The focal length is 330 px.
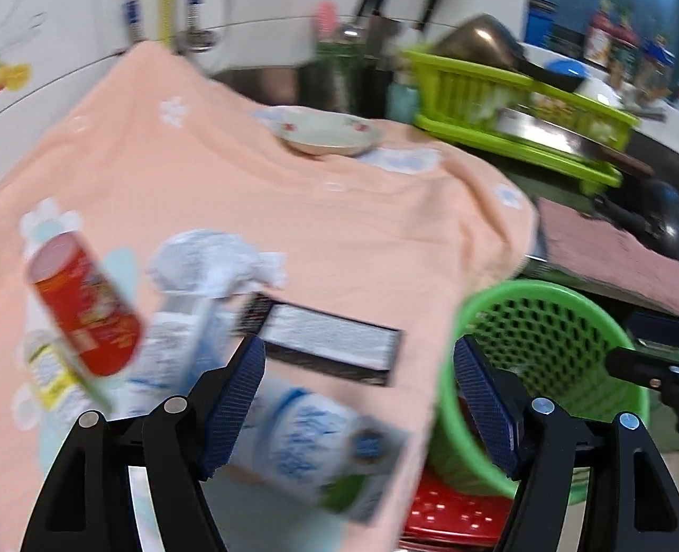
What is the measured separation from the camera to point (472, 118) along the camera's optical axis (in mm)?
453

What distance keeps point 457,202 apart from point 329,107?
403 millimetres

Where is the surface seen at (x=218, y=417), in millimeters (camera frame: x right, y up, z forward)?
(-33, -38, 77)

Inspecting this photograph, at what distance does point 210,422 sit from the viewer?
7.3 centimetres

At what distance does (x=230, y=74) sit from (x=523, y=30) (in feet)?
2.282

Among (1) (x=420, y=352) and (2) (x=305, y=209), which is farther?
(2) (x=305, y=209)

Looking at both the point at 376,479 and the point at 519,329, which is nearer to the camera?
the point at 376,479

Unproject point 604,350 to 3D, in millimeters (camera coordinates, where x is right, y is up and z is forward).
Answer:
(336, -102, 308)

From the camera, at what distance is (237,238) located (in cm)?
29.1

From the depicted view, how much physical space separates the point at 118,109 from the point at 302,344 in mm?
421

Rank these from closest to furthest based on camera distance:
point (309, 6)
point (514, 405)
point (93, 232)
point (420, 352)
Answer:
point (514, 405) → point (420, 352) → point (93, 232) → point (309, 6)

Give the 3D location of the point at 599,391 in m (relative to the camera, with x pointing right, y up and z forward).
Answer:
(0.336, -0.160, 0.307)

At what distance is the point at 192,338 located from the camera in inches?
7.34

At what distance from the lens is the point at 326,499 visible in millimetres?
144

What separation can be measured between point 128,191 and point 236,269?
253 millimetres

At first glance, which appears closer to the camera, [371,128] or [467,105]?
[467,105]

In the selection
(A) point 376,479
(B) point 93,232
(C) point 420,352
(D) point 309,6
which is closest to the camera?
(A) point 376,479

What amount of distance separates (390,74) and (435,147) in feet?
0.786

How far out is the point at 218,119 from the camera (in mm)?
412

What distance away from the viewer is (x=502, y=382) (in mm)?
83

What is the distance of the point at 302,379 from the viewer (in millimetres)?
240

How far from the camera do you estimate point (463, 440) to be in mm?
233

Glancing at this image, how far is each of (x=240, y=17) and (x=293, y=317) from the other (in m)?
0.652
